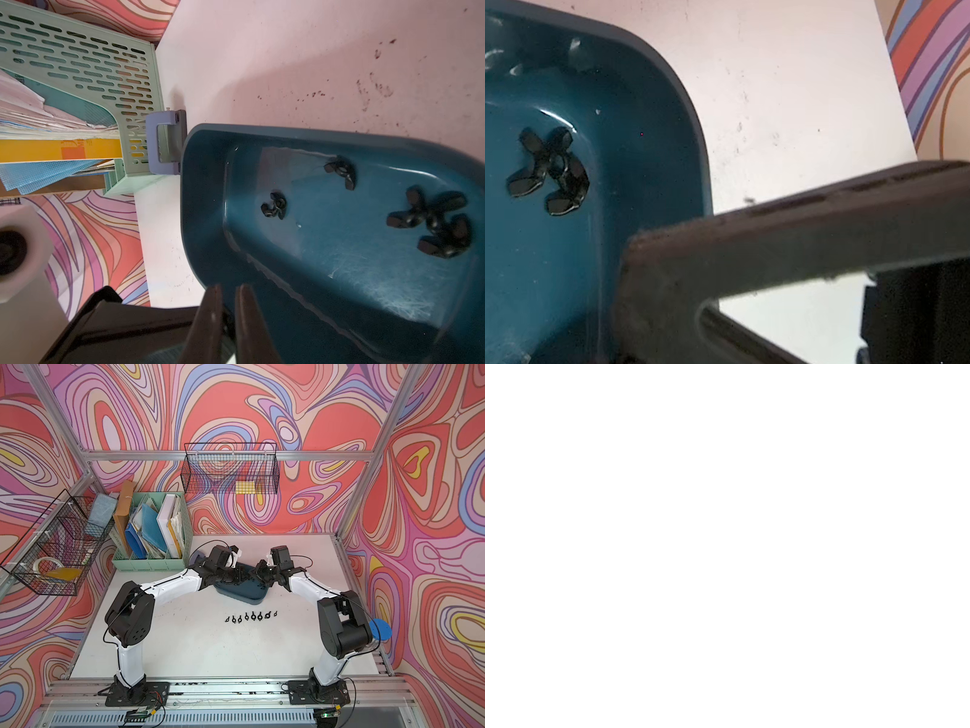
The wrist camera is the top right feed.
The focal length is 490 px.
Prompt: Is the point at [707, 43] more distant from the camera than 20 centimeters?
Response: Yes.

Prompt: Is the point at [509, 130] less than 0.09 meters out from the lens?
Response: No.

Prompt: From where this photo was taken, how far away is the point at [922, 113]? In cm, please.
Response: 60.0 centimeters.

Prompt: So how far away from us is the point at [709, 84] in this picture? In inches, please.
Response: 11.9 inches.

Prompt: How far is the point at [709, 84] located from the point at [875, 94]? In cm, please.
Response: 23.2 centimeters.

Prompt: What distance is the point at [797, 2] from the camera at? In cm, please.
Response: 39.3 centimeters.

